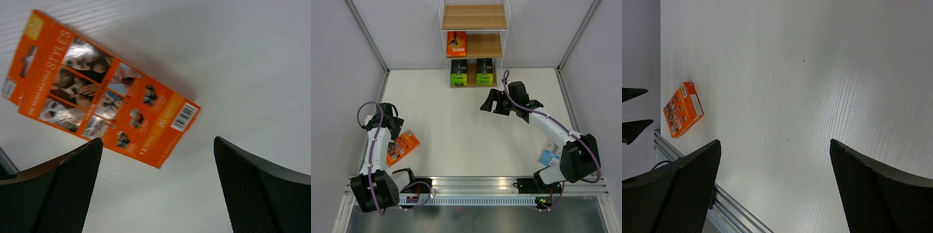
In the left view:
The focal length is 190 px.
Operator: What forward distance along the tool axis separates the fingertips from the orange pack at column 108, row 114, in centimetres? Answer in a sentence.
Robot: The orange pack at column 108, row 114 lies ahead of the gripper tips, along the gripper axis, by 5.5 centimeters.
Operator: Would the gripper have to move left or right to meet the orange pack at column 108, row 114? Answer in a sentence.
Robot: With respect to the fingers, the orange pack at column 108, row 114 is located on the left.
